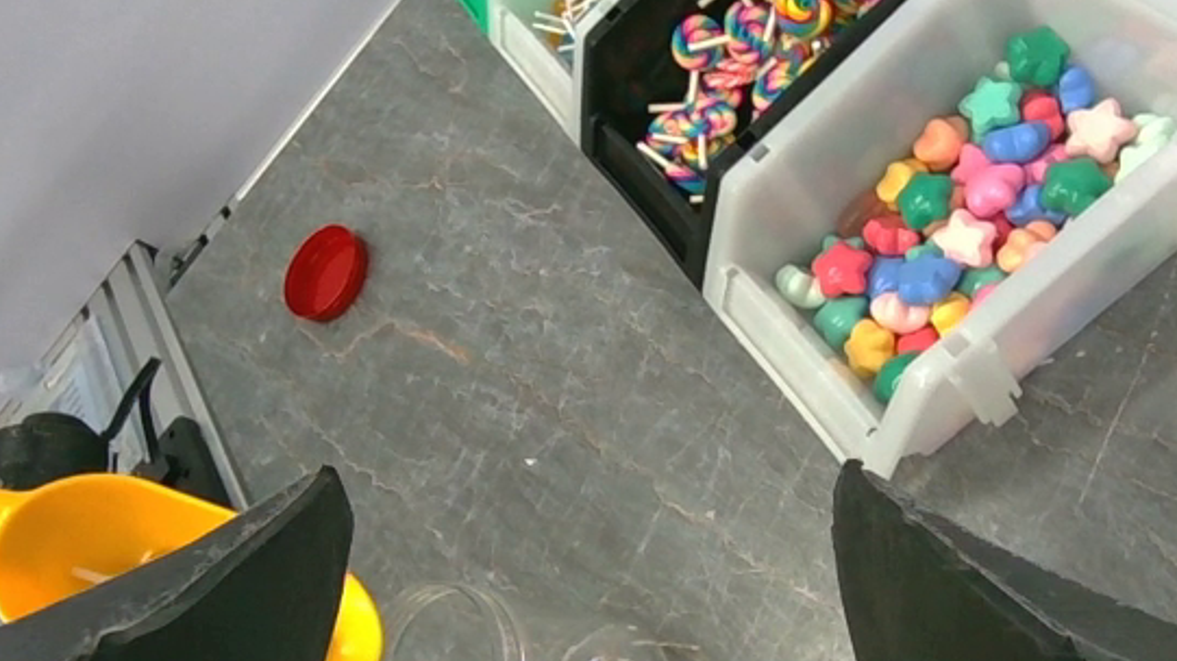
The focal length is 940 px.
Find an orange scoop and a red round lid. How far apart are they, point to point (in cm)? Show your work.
Orange scoop: pixel (68, 533), depth ≈ 28.6 cm
Red round lid: pixel (323, 281), depth ≈ 60.8 cm
Difference in the image plane ≈ 11.3 cm
Depth difference = 60.8 − 28.6 = 32.2 cm
Distance = √(difference in the image plane² + depth difference²) = √(11.3² + 32.2²) = 34.1 cm
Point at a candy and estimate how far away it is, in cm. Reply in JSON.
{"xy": [1099, 125], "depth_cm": 33.9}
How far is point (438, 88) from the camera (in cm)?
61.6
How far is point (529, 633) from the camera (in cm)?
43.7
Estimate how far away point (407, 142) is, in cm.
61.6
